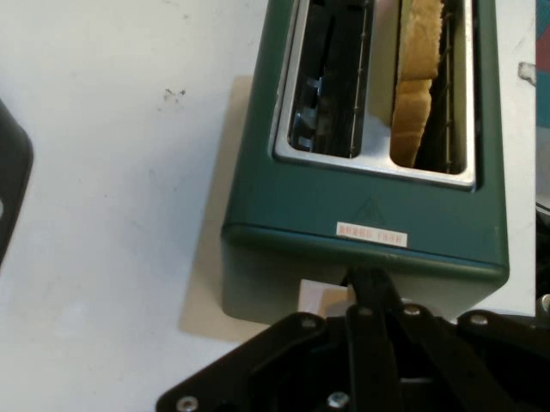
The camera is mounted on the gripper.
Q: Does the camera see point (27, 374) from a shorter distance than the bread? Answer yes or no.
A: no
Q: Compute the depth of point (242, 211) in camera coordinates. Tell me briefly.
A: 22.3 centimetres or so.
